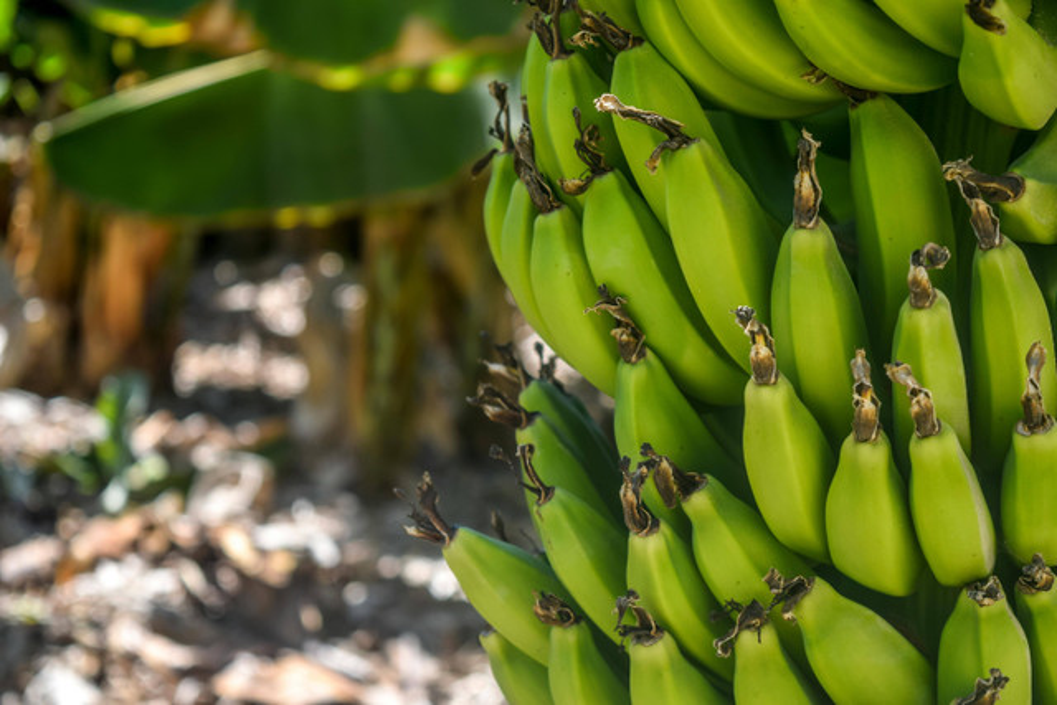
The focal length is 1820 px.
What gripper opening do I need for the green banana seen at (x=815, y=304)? Around 0.04 m.
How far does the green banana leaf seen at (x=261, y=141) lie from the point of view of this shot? Around 2.30 m.
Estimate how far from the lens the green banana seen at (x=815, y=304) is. Around 0.76 m.
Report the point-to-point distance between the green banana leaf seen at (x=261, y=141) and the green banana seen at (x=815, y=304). Around 1.62 m.
